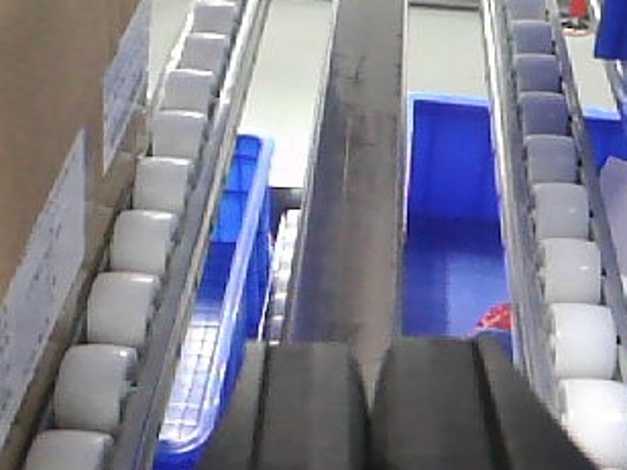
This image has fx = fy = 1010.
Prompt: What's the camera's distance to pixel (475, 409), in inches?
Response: 3.8 inches

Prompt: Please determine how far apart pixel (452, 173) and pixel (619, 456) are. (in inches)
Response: 31.8 inches

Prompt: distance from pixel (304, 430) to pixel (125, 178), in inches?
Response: 13.4 inches

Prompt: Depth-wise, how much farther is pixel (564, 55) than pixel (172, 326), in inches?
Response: 4.9 inches

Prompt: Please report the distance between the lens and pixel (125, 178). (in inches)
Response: 16.7 inches

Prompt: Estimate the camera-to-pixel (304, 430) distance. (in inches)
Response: 3.8 inches

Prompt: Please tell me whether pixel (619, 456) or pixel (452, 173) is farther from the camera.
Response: pixel (452, 173)

